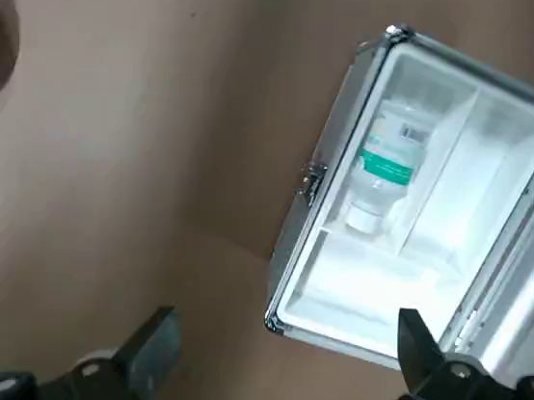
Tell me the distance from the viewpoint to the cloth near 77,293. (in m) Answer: This photo doesn't show any cloth.
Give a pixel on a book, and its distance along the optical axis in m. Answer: There isn't a book in this view.
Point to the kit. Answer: 434,217
